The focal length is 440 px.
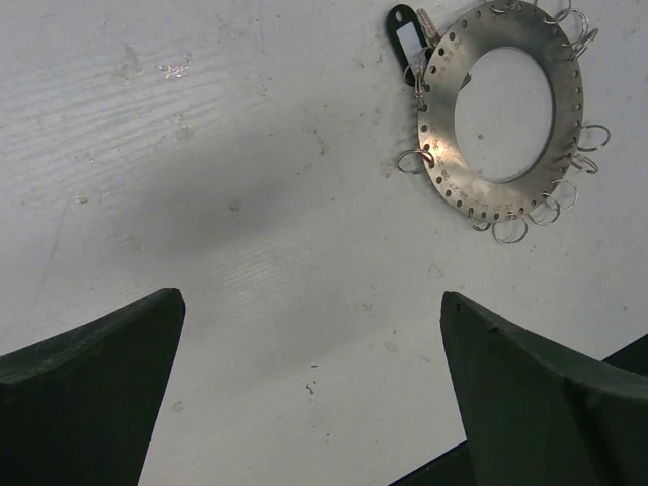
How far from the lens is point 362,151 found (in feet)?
0.874

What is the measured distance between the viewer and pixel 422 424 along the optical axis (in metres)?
0.325

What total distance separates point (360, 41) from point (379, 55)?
1.4 cm

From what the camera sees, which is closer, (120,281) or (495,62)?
(120,281)

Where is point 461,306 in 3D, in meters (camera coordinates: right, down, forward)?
(0.040, 0.018, 0.126)

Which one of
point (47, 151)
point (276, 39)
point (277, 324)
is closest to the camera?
point (47, 151)

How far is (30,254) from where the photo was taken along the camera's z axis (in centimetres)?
22.2

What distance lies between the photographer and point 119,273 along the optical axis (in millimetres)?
237

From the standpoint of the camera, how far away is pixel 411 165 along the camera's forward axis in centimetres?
27.9

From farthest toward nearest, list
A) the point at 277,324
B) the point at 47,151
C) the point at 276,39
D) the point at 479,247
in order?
the point at 479,247, the point at 277,324, the point at 276,39, the point at 47,151

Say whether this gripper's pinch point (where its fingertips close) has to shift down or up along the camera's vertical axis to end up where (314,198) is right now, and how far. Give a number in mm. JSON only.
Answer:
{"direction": "up", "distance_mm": 45}

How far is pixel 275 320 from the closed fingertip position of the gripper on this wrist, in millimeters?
128

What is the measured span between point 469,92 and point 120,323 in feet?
0.831

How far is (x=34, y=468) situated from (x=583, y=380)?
0.096 metres

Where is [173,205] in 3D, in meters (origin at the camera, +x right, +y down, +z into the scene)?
(-0.082, -0.021, 0.239)

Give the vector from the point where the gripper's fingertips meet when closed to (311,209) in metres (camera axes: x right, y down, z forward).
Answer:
(-0.003, -0.039, 0.114)

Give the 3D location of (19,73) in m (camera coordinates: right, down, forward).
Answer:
(-0.144, -0.080, 0.206)

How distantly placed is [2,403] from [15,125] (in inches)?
7.50

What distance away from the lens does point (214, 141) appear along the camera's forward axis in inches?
9.41

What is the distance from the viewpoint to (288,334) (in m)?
0.276

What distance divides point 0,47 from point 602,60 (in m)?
0.366

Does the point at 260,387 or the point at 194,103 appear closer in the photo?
the point at 194,103

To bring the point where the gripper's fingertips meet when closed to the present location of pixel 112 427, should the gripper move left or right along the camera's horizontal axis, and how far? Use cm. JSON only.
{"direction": "left", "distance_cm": 4.5}

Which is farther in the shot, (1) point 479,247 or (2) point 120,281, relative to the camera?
(1) point 479,247

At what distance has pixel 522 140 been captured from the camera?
0.301 m

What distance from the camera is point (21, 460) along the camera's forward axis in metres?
0.072

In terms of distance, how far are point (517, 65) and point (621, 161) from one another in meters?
0.123
